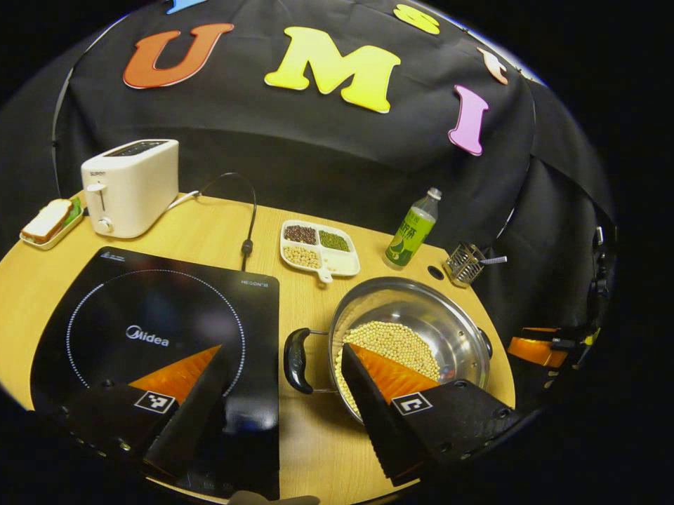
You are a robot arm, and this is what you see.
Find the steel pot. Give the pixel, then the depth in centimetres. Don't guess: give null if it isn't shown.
406,300, 32.9 centimeters
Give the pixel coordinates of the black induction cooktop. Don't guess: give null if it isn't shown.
154,330
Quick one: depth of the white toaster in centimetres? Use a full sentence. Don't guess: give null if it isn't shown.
From the viewpoint of this photo, the white toaster is 20.8 centimeters away.
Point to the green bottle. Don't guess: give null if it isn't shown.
410,228
